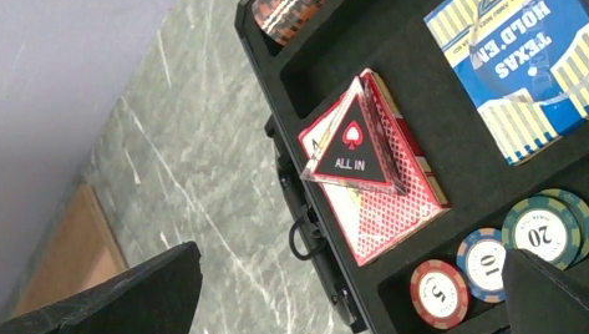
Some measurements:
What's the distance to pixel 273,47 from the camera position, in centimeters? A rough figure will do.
38

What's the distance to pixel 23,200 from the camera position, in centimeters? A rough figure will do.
69

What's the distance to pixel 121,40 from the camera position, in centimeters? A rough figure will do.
57

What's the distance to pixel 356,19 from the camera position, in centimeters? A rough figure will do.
34

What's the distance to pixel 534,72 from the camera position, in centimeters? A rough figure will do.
23

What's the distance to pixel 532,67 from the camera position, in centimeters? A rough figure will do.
23

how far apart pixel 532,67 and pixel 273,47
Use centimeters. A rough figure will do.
20

